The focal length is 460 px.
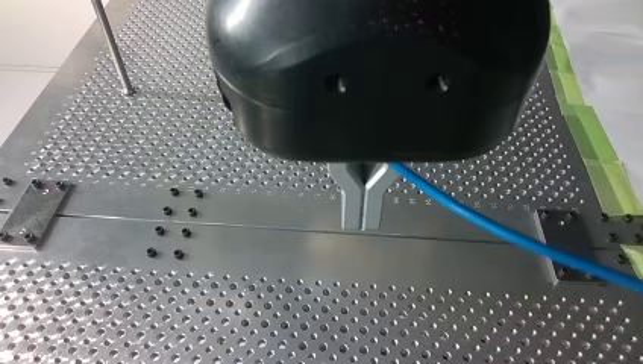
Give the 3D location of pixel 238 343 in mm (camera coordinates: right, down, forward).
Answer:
(-87, 146, 458)

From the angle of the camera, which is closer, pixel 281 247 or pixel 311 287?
pixel 311 287

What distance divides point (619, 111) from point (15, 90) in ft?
6.42

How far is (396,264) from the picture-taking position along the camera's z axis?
51.5 cm

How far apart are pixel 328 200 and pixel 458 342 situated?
0.727ft

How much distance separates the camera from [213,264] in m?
0.51

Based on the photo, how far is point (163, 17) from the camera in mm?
849

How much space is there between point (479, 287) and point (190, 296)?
0.31m

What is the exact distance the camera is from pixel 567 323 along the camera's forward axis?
0.47m

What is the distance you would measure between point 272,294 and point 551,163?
0.41 meters

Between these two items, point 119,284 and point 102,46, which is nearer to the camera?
point 119,284

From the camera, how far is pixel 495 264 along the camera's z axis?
51.8cm

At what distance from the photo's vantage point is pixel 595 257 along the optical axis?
52.6 centimetres

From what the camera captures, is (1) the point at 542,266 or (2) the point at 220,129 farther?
(2) the point at 220,129

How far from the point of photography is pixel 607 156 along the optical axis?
631mm

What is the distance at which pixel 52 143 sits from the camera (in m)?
0.63

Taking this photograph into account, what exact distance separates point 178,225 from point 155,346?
14.7cm

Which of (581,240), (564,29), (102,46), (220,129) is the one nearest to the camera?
(581,240)

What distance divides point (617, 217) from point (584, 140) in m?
0.14

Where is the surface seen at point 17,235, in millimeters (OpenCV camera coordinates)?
(-352, 45, 525)

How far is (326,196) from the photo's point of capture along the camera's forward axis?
22.77 inches

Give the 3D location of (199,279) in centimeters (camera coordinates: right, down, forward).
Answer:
(-13.7, 9.0, 49.8)

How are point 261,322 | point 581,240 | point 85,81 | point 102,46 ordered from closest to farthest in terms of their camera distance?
point 261,322 < point 581,240 < point 85,81 < point 102,46
